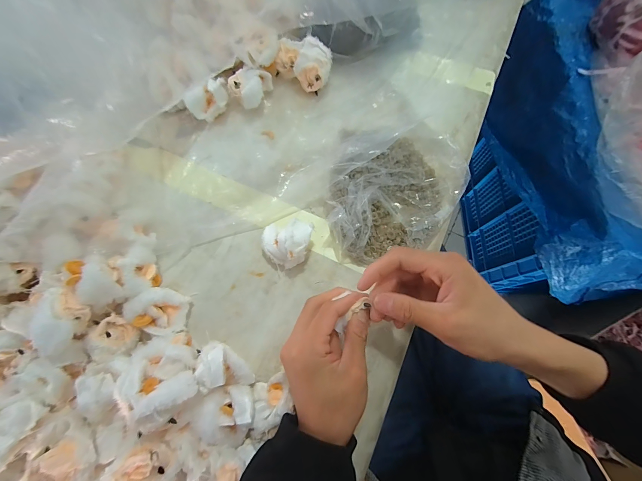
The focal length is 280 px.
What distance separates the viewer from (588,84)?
60.4cm

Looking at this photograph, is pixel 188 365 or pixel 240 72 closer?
pixel 188 365

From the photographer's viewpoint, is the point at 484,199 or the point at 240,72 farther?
the point at 484,199

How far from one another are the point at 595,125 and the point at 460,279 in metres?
0.637

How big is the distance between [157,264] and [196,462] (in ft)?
0.701

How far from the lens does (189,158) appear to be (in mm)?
390

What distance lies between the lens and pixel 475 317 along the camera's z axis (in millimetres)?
216

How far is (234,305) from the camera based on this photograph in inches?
12.64

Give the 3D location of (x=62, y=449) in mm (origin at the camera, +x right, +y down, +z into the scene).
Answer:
(-207, 167, 222)

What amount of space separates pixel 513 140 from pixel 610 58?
228mm

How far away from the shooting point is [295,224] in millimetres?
313

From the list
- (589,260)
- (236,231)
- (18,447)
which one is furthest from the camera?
(589,260)

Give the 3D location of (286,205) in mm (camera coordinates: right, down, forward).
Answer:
(-44, -45, 356)

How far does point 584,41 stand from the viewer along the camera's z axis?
0.650m

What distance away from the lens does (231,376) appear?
27.1cm

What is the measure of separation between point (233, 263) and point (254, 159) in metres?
0.146

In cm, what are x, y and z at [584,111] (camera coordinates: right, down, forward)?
(56.8, -27.8, 59.8)

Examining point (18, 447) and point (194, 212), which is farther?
point (194, 212)

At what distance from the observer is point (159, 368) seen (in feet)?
0.847

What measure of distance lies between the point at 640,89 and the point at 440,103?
46.2 centimetres

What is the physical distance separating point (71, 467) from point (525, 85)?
1088 mm

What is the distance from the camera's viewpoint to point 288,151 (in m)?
0.380

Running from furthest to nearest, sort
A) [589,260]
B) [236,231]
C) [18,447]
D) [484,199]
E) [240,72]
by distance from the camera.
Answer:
[484,199] → [589,260] → [240,72] → [236,231] → [18,447]
